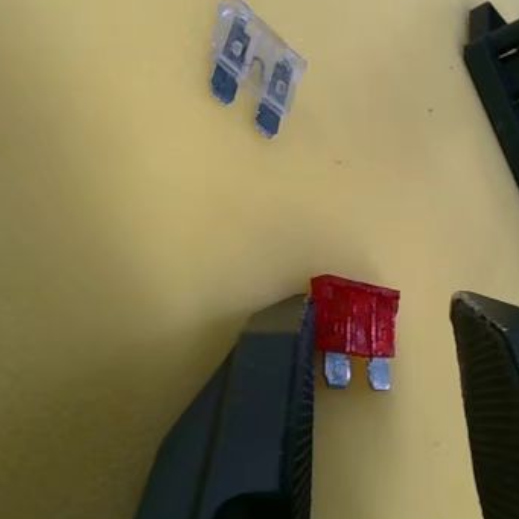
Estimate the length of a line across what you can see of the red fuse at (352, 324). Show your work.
Physical size ≈ 1.8 cm
Endpoints: (349, 380), (355, 282)
Size in pixels = √((355 − 349)² + (380 − 282)²) = 98 px
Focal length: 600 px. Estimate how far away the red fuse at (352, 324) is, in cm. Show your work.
Distance = focal length × physical size ÷ size in pixels = 600 × 1.8 ÷ 98 = 11.0 cm
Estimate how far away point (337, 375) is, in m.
0.101
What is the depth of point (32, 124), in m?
0.075
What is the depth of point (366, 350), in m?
0.103
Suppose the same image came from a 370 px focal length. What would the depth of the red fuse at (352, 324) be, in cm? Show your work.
Distance = focal length × physical size ÷ size in pixels = 370 × 1.8 ÷ 98 = 6.8 cm
